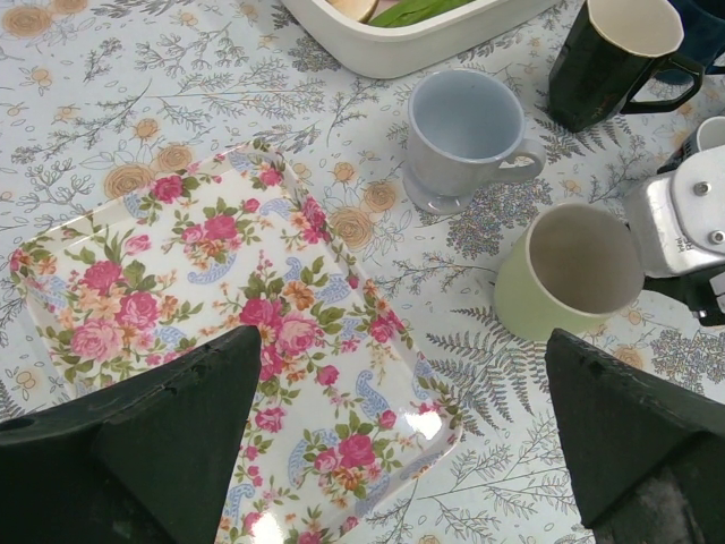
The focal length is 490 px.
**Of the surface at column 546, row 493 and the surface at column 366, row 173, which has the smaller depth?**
The surface at column 546, row 493

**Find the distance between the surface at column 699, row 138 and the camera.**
Around 36.3 cm

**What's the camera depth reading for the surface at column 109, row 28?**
Around 47.7 cm

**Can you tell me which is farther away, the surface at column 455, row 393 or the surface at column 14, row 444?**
The surface at column 455, row 393

